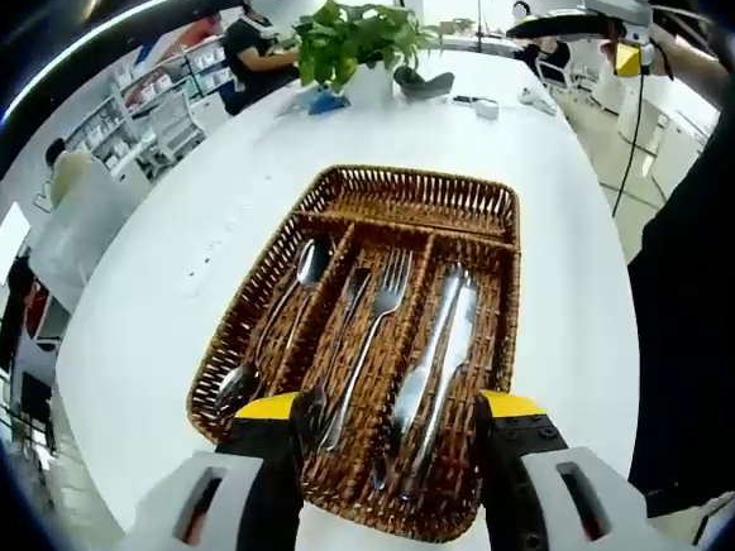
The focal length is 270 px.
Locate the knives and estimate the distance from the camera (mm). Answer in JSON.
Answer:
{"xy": [458, 340], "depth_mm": 228}

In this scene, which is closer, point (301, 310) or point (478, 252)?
point (478, 252)

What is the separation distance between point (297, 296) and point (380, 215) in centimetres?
14.6

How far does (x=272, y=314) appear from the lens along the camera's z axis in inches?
10.86

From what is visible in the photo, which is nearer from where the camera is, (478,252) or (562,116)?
(478,252)

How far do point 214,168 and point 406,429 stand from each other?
70.5 cm

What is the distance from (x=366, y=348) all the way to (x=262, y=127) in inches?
29.62

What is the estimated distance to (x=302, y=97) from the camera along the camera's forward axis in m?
0.67

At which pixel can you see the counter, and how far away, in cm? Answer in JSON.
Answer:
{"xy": [179, 263], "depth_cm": 37.9}

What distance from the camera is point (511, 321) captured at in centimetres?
18.4

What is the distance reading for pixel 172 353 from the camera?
0.28m

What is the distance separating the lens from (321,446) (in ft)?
0.64

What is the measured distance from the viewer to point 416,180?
0.32 m

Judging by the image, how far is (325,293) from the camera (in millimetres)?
248

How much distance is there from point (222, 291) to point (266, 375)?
0.15 metres

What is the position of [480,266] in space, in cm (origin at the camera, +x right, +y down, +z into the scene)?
(11.5, -1.0, 25.7)

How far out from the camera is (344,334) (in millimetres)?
252

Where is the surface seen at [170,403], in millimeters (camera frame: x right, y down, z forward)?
(-251, 158, 238)

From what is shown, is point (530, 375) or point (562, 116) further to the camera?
point (562, 116)

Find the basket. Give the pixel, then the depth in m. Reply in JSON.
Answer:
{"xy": [329, 225], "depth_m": 0.296}
